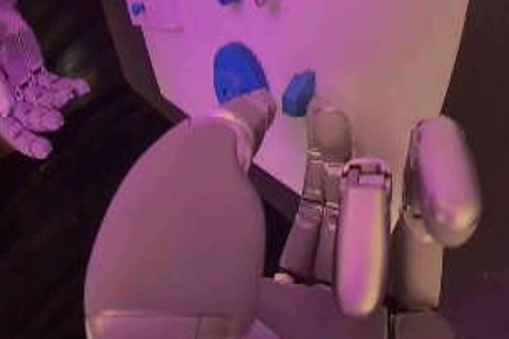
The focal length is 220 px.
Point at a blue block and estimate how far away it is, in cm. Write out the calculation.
Pixel: (301, 87)
Edge pixels: (290, 113), (309, 71)
Size in the image = sqrt((309 - 290)**2 + (113 - 71)**2) = 46 px
Physical size ~ 2.6 cm
Depth = focal length * physical size / size in the image = 220 * 2.6 / 46 = 12.4 cm
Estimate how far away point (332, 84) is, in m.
0.132
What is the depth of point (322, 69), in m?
0.131
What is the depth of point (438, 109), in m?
0.093
